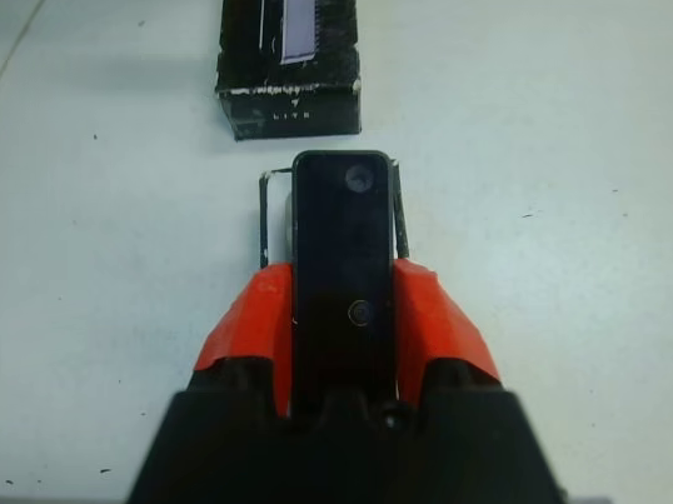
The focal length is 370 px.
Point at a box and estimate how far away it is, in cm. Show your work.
Position in the image: (287, 68)
Edges: (218, 60), (358, 60)
Size in the image = 358 − 218 = 140 px
Real size ≈ 5.2 cm
Distance = focal length × real size ÷ size in the image = 370 × 5.2 ÷ 140 = 13.7 cm
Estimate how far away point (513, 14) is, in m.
0.169
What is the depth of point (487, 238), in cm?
14.2
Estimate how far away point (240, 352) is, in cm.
7.8
